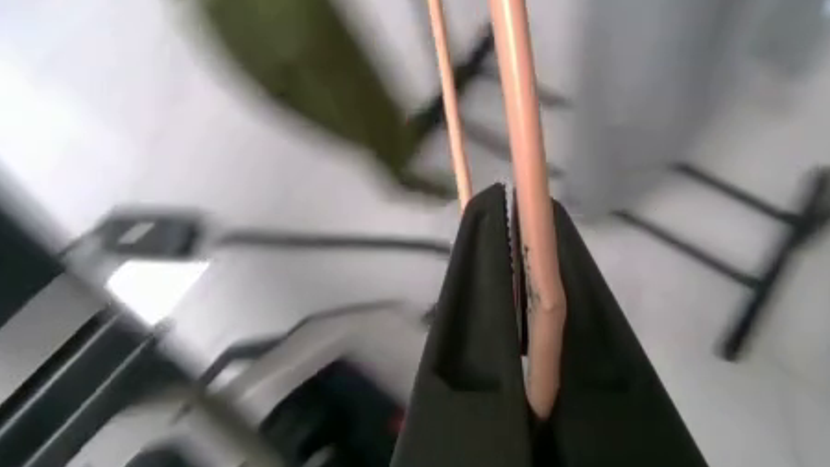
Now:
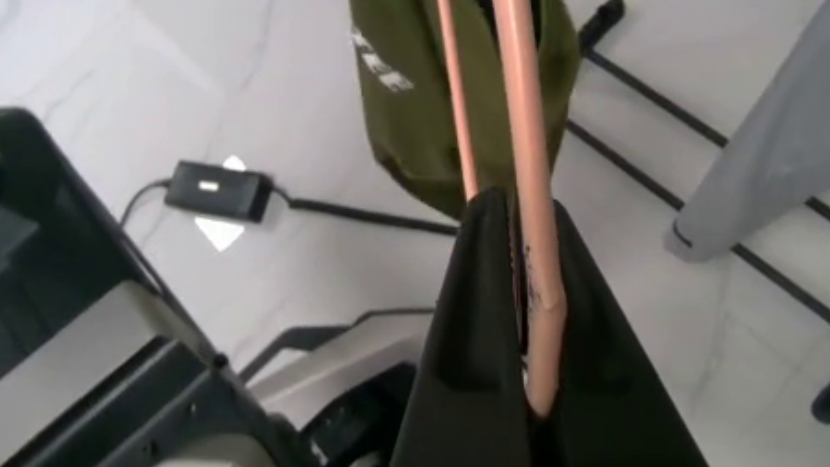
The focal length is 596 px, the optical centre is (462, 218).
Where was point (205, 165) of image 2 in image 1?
[134, 215]
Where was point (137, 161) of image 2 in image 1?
[61, 214]
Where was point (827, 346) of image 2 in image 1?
[716, 292]
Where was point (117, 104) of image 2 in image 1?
[35, 166]
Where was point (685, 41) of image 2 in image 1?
[566, 47]
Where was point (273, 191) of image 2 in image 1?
[202, 232]
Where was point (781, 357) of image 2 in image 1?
[685, 310]
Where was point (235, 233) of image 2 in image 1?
[168, 274]
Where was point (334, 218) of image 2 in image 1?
[265, 246]
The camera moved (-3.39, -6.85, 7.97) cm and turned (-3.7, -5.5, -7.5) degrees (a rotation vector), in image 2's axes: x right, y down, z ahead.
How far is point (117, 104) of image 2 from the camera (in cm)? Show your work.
In image 1: (35, 166)
Lens distortion: too large to triangulate
Estimated depth ≈ 134.6 cm
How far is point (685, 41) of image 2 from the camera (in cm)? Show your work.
In image 1: (566, 47)
Lens distortion: small
Without the rotation = (566, 47) rotated by (3.7, 5.5, 7.5) degrees = (654, 20)
Shift in x = 654 − 685 = -31 px
Pixels from centre = 654 − 462 = 192 px
Depth = (focal length × move right − pixels from centre × move ahead) / shift = (596 × (-3.39) − 192 × 7.97) / (-31) = (-2020.44 − 1530.24) / (-31) = -3550.68 / (-31) = 114.5 cm
